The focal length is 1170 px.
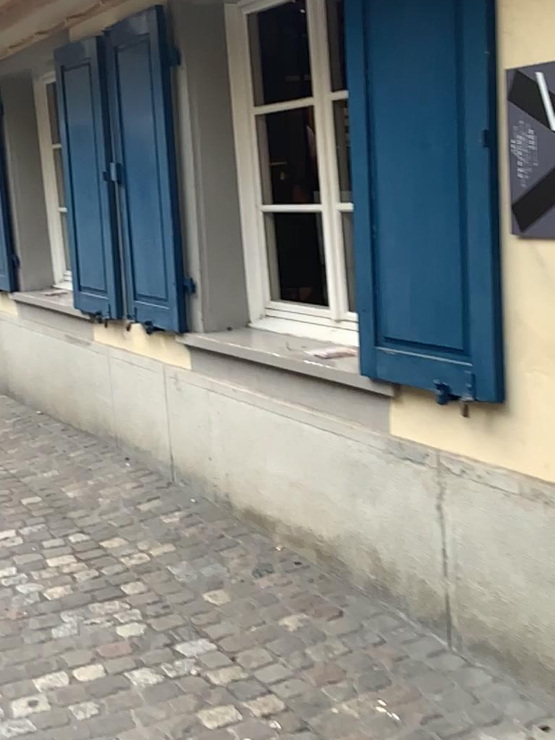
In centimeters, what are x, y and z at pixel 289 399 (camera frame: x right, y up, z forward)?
(4, -10, 388)

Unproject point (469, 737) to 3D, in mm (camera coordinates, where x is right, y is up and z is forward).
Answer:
(436, -838, 2755)

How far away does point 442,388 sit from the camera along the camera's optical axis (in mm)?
3022

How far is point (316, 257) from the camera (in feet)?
14.9

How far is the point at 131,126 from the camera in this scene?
4.65 m

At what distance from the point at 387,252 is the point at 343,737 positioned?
4.05ft

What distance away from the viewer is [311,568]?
3.79 metres

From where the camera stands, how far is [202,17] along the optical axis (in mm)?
4266

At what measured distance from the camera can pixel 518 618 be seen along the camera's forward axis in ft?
9.57

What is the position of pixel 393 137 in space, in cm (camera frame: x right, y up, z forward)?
(30, 61, 306)

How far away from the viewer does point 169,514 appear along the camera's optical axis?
4479 mm

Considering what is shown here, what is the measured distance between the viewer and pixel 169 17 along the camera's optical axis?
14.2 feet

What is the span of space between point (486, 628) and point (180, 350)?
1.88m

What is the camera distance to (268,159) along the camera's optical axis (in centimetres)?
448
